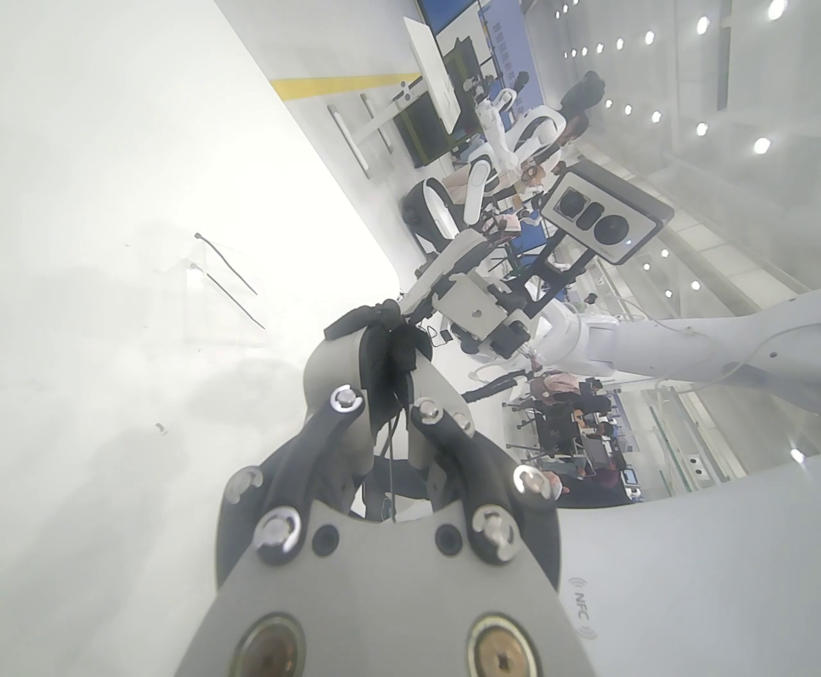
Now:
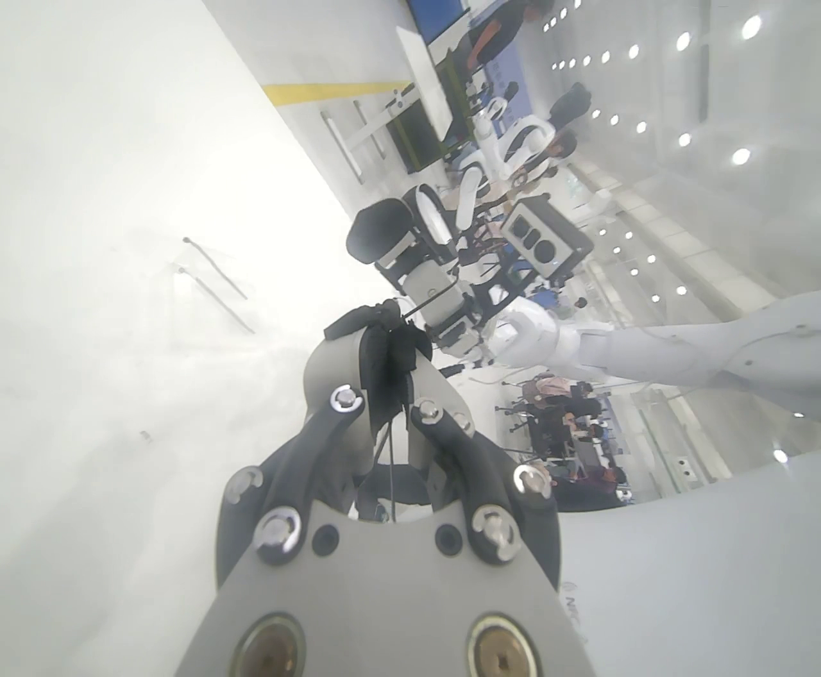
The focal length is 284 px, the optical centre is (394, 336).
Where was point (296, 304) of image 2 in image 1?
[305, 300]
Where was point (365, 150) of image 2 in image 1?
[372, 144]
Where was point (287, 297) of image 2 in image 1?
[295, 293]
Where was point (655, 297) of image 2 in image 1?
[668, 292]
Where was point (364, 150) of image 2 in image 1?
[371, 144]
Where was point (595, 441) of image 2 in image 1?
[604, 438]
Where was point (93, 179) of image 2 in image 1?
[106, 175]
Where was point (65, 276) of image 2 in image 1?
[80, 272]
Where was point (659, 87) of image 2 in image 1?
[675, 74]
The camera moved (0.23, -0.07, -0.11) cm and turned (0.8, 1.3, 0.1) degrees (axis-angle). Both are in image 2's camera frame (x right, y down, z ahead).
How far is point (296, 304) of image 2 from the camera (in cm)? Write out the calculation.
Match in image 1: (305, 300)
Lens distortion: small
With the camera's turn undone = (305, 300) rotated by (-0.8, -1.3, -0.1) degrees = (298, 304)
Parallax in x = 298 - 296 = 2 px, too small to triangulate
Depth ≈ 43.0 cm
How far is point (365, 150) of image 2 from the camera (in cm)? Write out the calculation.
Match in image 1: (372, 144)
Lens distortion: small
With the camera's turn undone = (372, 144) rotated by (-0.8, -1.3, -0.1) degrees = (365, 149)
Parallax in y = 149 - 150 = -1 px, too small to triangulate
Depth ≈ 224.9 cm
